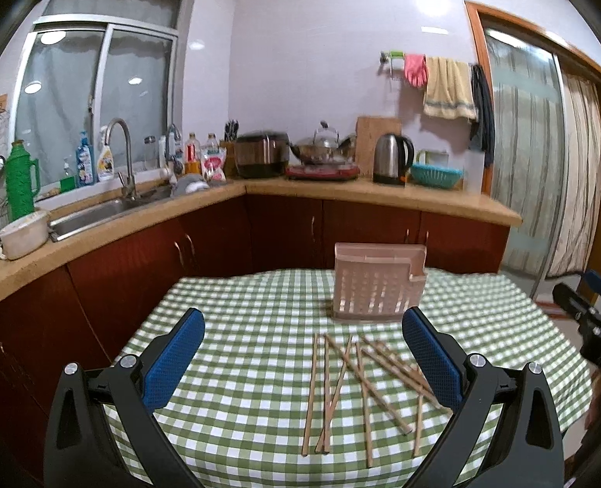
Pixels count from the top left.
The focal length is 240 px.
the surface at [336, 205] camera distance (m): 0.880
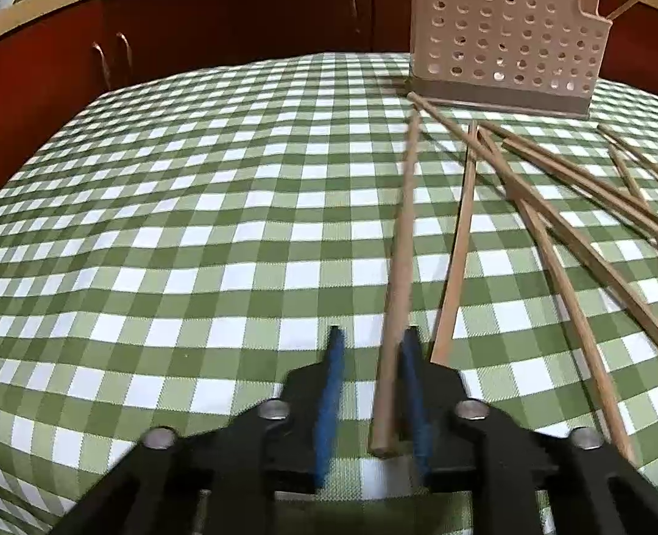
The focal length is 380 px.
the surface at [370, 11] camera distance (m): 0.651
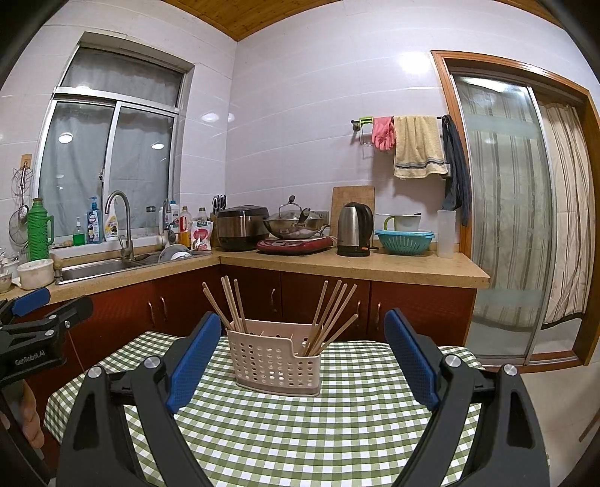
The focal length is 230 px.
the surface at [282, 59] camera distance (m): 1.394
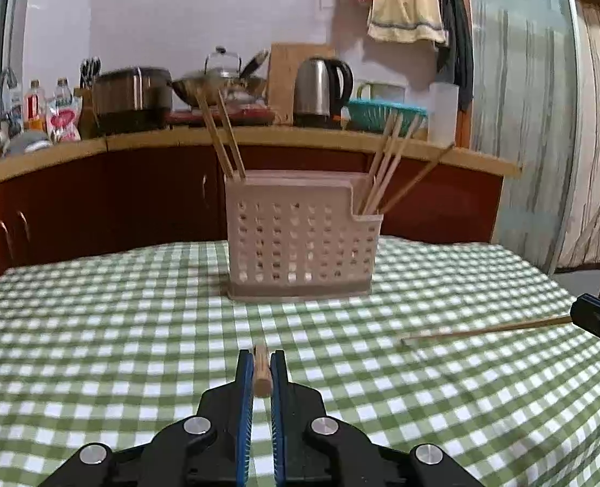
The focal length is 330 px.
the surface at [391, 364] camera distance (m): 0.302
